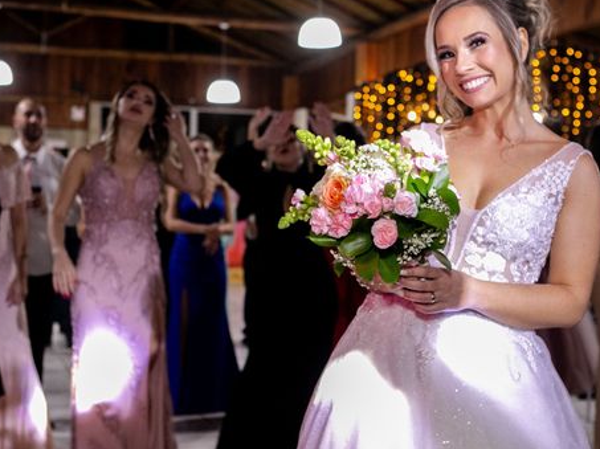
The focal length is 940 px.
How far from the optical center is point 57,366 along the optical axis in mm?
7943

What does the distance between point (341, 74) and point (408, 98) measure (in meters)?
3.74

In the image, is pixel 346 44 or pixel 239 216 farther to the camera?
pixel 346 44

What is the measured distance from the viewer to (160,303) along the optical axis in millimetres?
4129

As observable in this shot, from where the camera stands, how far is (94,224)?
13.3 ft

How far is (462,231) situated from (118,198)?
2.52 m

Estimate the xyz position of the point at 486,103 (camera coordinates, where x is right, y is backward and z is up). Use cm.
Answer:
(38, -189, 24)

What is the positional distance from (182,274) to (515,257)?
4.31 meters

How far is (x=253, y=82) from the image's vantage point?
1991 centimetres

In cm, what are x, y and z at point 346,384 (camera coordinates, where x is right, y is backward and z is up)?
(8, -172, -29)

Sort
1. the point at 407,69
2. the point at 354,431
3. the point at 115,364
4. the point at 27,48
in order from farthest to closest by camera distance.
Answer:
1. the point at 27,48
2. the point at 407,69
3. the point at 115,364
4. the point at 354,431

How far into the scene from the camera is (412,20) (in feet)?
43.9

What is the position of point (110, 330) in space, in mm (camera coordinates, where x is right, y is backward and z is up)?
(-798, -4003, -447)

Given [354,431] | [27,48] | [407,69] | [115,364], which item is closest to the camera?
[354,431]

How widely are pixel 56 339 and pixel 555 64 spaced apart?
6.28 m

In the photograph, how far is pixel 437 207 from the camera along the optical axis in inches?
62.4

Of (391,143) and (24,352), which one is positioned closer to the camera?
(391,143)

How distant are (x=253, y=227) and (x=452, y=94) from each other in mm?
3132

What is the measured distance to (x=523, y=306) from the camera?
172cm

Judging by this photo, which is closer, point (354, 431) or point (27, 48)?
point (354, 431)

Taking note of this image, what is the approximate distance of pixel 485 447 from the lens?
5.33 ft

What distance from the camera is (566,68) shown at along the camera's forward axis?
424 inches

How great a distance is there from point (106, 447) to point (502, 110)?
2.65 meters
